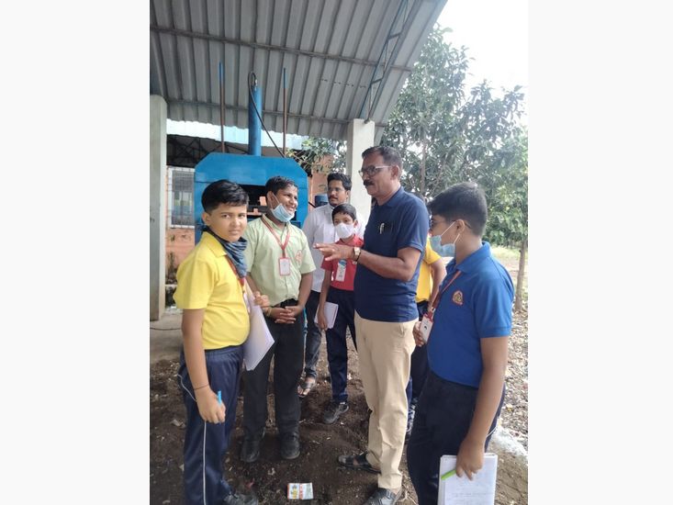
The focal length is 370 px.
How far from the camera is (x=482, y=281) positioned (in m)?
1.36

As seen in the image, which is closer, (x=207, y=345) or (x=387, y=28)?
(x=207, y=345)

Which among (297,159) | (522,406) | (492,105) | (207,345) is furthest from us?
(297,159)

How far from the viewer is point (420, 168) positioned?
6.07 meters

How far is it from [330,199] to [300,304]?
1287mm

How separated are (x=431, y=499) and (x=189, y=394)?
3.88 ft

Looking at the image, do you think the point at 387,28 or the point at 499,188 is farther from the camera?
the point at 499,188

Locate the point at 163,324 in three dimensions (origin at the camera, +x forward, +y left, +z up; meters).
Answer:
(5.49, 2.58, -1.08)

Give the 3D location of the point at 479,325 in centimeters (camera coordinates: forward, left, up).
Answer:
(134, -52, -27)

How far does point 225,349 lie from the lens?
174 cm

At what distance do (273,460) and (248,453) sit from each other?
18 cm

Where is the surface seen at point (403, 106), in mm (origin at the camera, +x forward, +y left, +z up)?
(5904, -1080, 2345)

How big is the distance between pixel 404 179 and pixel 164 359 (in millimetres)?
4438

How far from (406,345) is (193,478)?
1.25 m

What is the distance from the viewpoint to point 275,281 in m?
2.36

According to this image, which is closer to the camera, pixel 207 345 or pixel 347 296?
pixel 207 345

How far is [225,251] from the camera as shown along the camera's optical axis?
5.61ft

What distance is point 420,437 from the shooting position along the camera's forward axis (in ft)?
5.29

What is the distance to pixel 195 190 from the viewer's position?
360 cm

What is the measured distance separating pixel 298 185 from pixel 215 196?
2202mm

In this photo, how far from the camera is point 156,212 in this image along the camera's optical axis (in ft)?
16.9

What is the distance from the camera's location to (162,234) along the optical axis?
5.32 m

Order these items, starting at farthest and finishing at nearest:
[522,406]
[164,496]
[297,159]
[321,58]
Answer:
[297,159]
[321,58]
[522,406]
[164,496]
